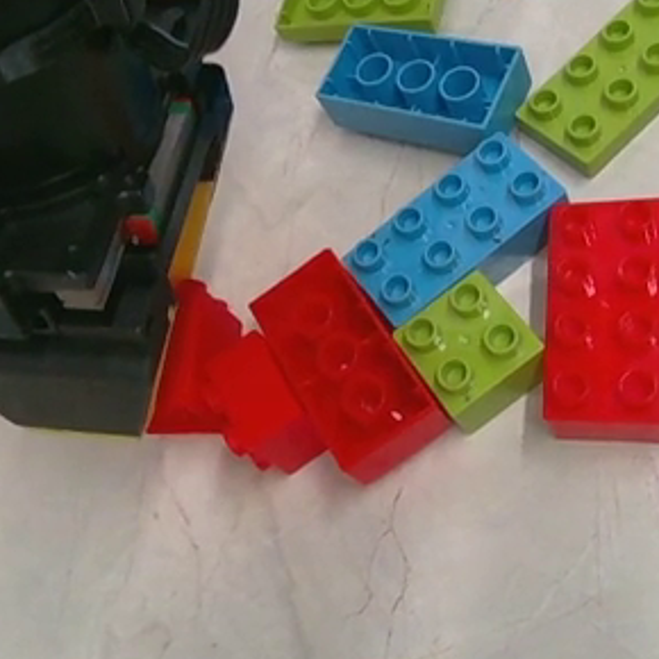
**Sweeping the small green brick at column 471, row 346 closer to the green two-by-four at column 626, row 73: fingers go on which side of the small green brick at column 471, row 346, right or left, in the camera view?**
Left.

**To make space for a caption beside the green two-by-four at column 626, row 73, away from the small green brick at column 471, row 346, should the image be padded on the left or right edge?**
Right.

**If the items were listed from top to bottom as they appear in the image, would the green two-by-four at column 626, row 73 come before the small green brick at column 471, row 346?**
Yes.

